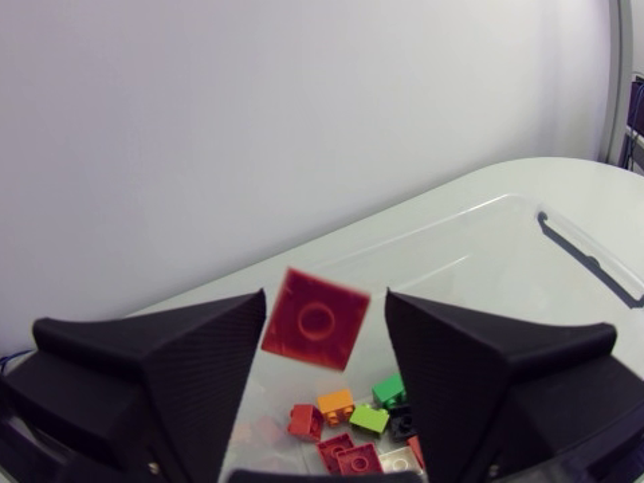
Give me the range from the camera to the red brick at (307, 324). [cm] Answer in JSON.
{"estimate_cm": 10.1}
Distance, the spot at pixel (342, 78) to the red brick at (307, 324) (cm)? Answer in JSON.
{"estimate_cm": 40.2}
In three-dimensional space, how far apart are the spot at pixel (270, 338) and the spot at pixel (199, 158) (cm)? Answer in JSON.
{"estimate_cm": 34.7}
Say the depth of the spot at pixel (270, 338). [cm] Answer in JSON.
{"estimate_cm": 10.0}
